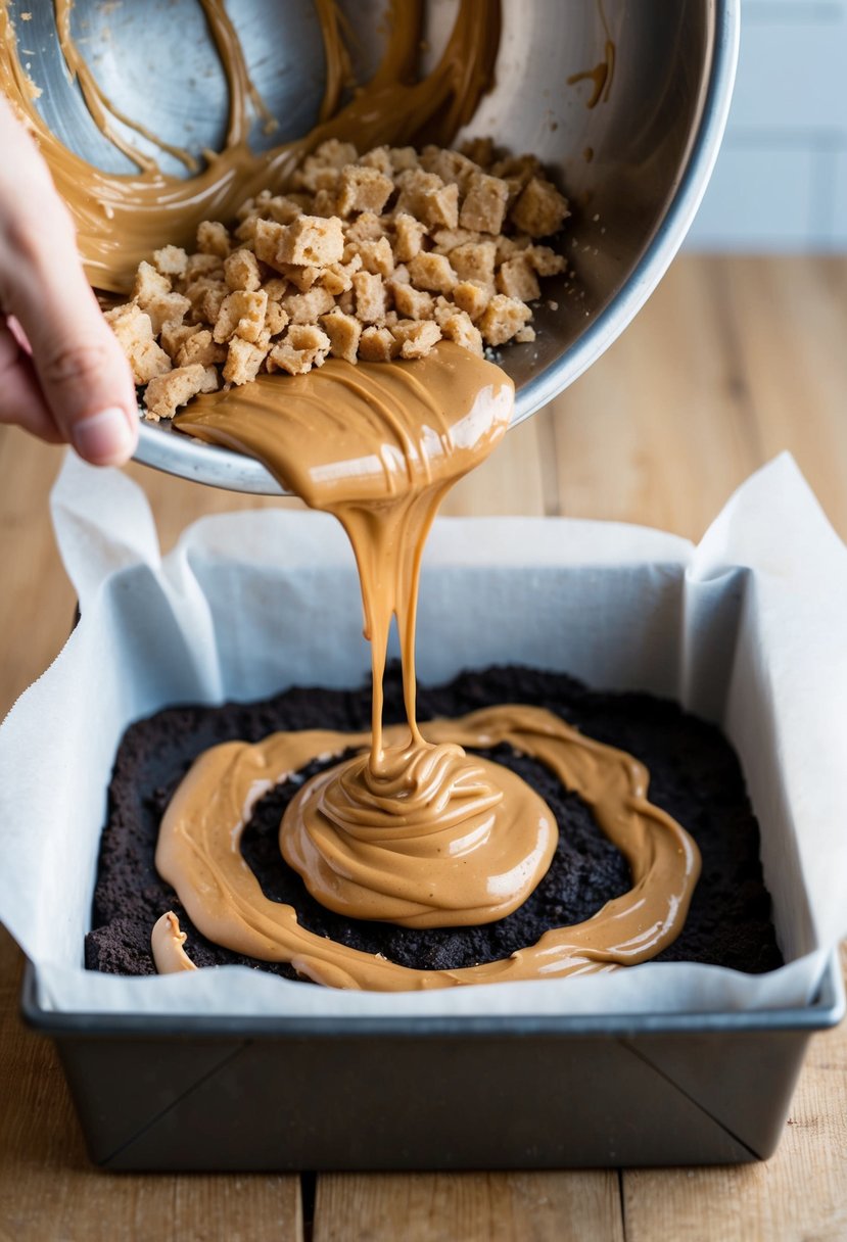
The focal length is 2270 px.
quick q: the surface at (x=495, y=397) farther from cam than the surface at (x=224, y=686)? Yes or no?
Answer:
No
Estimate the distance between the camera and the crushed chocolate cookie base located at (x=558, y=896). Roughly is fine.
Answer:
Roughly 62 cm.
what's the real distance the surface at (x=641, y=274) to the crushed chocolate cookie base located at (x=558, y=896)
Roughly is fine.
Answer:
Straight line: 17 cm.
Estimate the distance between the camera and the surface at (x=345, y=190). Roughly is fine.
Answer:
60 cm or so.
